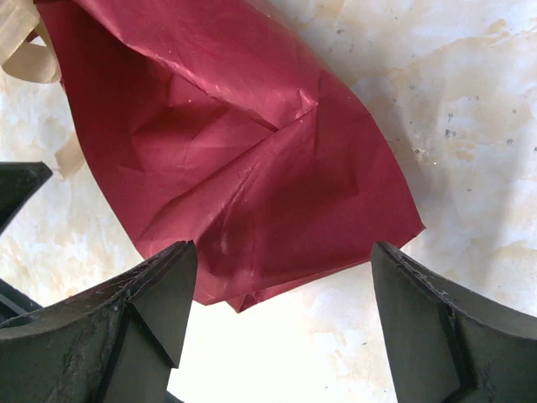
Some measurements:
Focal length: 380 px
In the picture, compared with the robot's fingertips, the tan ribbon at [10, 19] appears higher.
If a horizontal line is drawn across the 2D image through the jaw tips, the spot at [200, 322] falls below it.
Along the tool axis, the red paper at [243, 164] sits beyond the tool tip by 3 cm.
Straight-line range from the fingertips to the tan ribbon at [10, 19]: 20 cm.
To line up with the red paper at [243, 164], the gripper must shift left.
